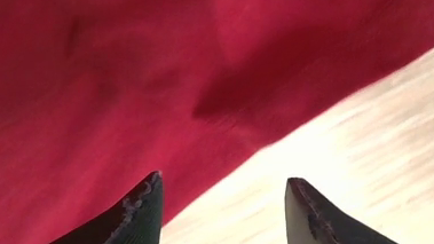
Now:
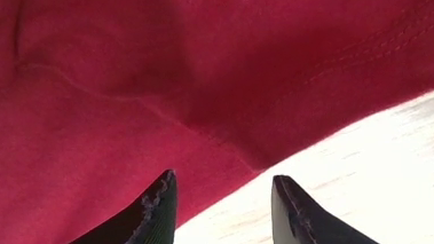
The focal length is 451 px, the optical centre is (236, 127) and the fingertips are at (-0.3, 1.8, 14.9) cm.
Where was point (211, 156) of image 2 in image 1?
[211, 144]
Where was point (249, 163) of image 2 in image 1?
[250, 145]
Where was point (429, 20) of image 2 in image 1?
[387, 19]
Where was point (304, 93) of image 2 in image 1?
[300, 81]
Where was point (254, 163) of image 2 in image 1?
[254, 145]
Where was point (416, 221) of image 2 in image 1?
[367, 188]
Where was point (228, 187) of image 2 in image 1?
[225, 170]
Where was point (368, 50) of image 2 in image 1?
[346, 44]
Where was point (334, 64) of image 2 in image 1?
[322, 56]
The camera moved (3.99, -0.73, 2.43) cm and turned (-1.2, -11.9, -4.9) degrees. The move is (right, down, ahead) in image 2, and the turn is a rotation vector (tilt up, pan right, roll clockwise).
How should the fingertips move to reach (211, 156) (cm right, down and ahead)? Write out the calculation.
In image 1: (211, 144)
Lens distortion: small
With the camera's turn undone = (211, 144) rotated by (1.2, 11.9, 4.9) degrees = (304, 136)
Shift in x = 304 - 211 = 93 px
Pixels from centre = 304 - 236 = 68 px
Depth = (focal length × move right - pixels from centre × move ahead) / shift = (451 × 3.99 - 68 × 2.43) / 93 = (1799.49 - 165.24) / 93 = 1634.25 / 93 = 17.6 cm
Right of the camera = (x - centre x) × depth / focal length = (211 - 236) × 17.6 / 451 = -1.0 cm
Down from the camera = (y - centre y) × depth / focal length = (156 - 127) × 17.6 / 451 = 1.1 cm
From the fingertips = (right, down, depth) - fingertips = (-1.0, 1.1, 17.6) - (-0.3, 1.8, 14.9) = (-0.7, -0.7, 2.7) cm
If I closed now, would that point be between the fingertips? no
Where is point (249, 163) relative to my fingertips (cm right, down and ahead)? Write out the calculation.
In image 1: (250, 145)
Lens distortion: small
With the camera's turn undone = (250, 145) rotated by (1.2, 11.9, 4.9) degrees = (344, 141)
Shift in x = 344 - 249 = 95 px
Pixels from centre = 344 - 236 = 108 px
Depth = (focal length × move right - pixels from centre × move ahead) / shift = (451 × 3.99 - 108 × 2.43) / 95 = (1799.49 - 262.44) / 95 = 1537.05 / 95 = 16.2 cm
Right of the camera = (x - centre x) × depth / focal length = (249 - 236) × 16.2 / 451 = 0.5 cm
Down from the camera = (y - centre y) × depth / focal length = (163 - 127) × 16.2 / 451 = 1.3 cm
From the fingertips = (right, down, depth) - fingertips = (0.5, 1.3, 16.2) - (-0.3, 1.8, 14.9) = (0.8, -0.5, 1.3) cm
If I closed now, would that point be between the fingertips? maybe
